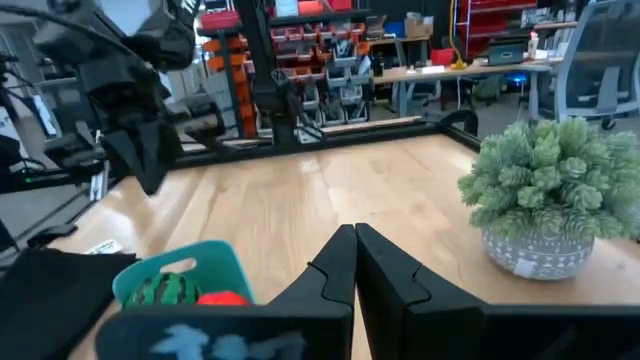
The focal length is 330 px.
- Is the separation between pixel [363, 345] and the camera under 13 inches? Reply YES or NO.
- YES
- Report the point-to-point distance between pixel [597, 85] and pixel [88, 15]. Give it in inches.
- 98.0 inches
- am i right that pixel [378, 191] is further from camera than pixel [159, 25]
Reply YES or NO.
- YES
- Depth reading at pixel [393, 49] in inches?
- 134.8 inches
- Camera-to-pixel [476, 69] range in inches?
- 89.0 inches
